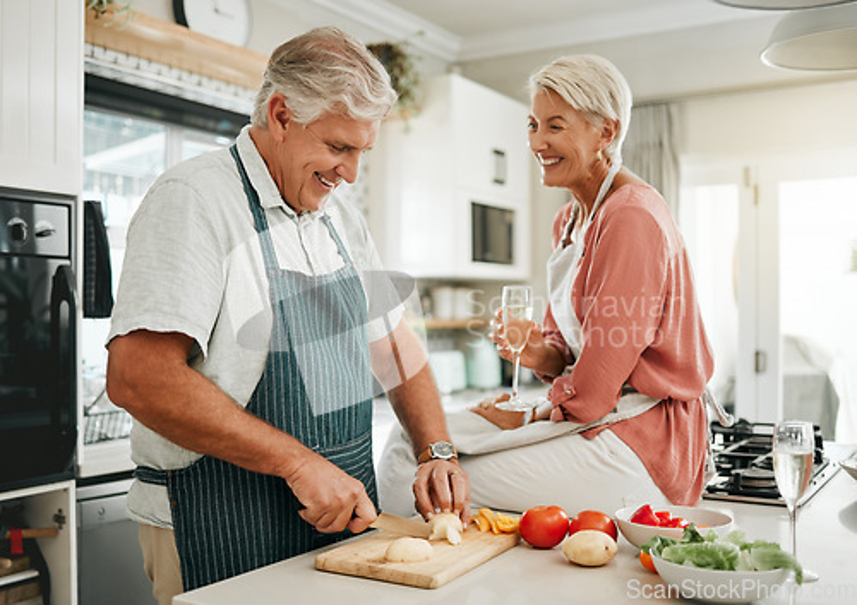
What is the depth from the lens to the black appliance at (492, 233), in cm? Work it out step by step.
Opposite edges: (492, 205), (492, 263)
Real size parallel to the image plane ≈ 32.4 cm
Apparent size = 263 − 205 = 58 px
Focal length ≈ 850 px
Depth = focal length × real size / apparent size = 850 × 32.4 / 58 = 474.8 cm
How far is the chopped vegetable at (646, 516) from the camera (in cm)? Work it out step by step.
Opposite edges: (630, 520), (659, 521)
Real size parallel to the image plane ≈ 4.4 cm
Apparent size = √((659 − 630)² + (521 − 520)²) = 29 px
Depth = focal length × real size / apparent size = 850 × 4.4 / 29 = 129.0 cm
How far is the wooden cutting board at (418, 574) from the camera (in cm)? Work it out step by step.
Opposite edges: (316, 556), (508, 550)
Real size parallel to the image plane ≈ 27.2 cm
Apparent size = √((508 − 316)² + (556 − 550)²) = 192 px
Depth = focal length × real size / apparent size = 850 × 27.2 / 192 = 120.4 cm
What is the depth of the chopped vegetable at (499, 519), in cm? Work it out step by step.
Opposite edges: (472, 517), (518, 528)
Real size parallel to the image plane ≈ 7.7 cm
Apparent size = √((518 − 472)² + (528 − 517)²) = 47 px
Depth = focal length × real size / apparent size = 850 × 7.7 / 47 = 139.3 cm
